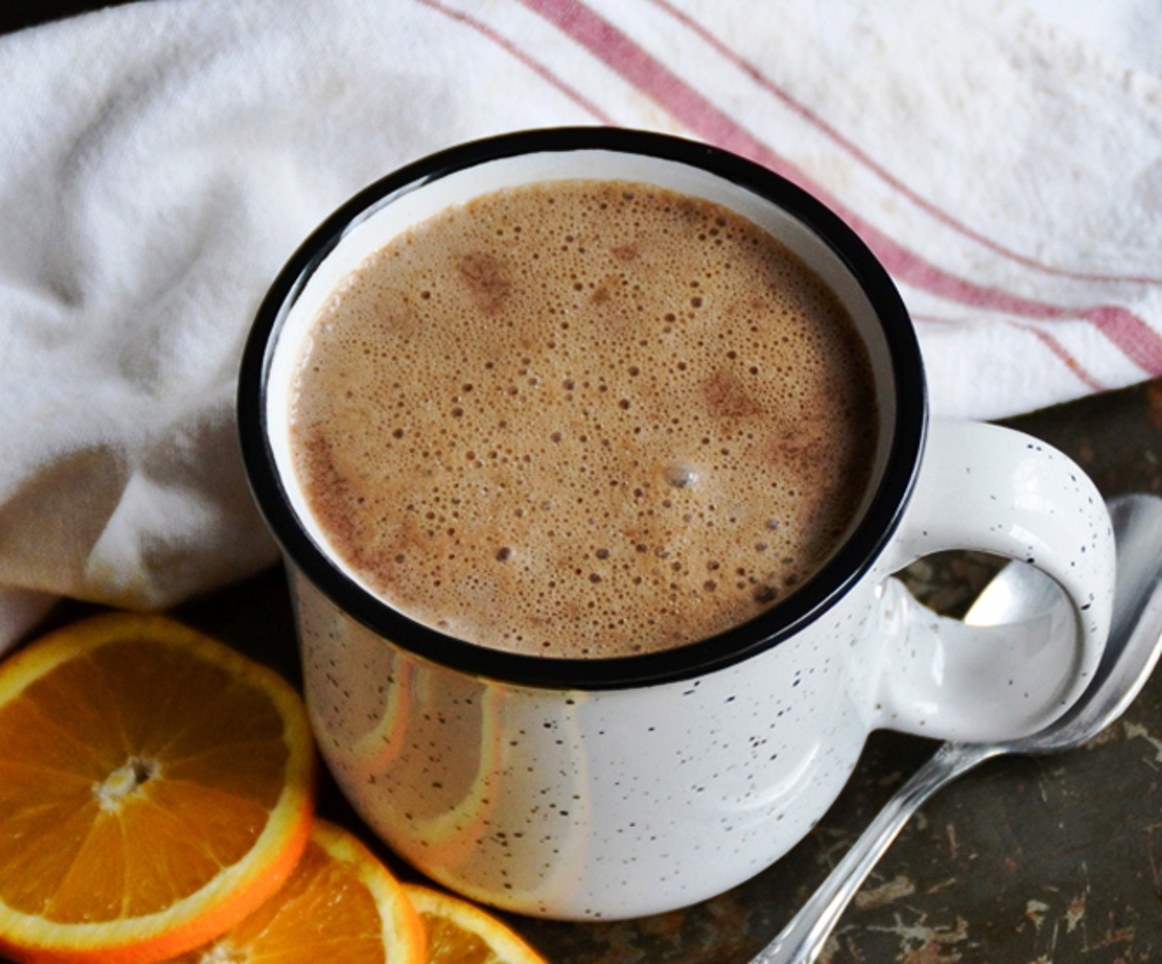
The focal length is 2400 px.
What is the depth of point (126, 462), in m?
0.384
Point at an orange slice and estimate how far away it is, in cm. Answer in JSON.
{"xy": [466, 931], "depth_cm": 36.2}
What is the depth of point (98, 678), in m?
0.385
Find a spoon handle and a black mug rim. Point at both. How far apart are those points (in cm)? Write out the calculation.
Spoon handle: at (866, 856), depth ≈ 37.4 cm
Black mug rim: at (598, 666), depth ≈ 29.8 cm
Gap in the image plane ≈ 5.5 cm
Depth gap = 37.4 - 29.8 = 7.6 cm
Straight-line distance = √(gap in the image plane² + depth gap²) = √(5.5² + 7.6²) = 9.4 cm
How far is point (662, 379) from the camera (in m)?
0.336
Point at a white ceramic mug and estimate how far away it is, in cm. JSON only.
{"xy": [699, 708], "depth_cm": 31.0}
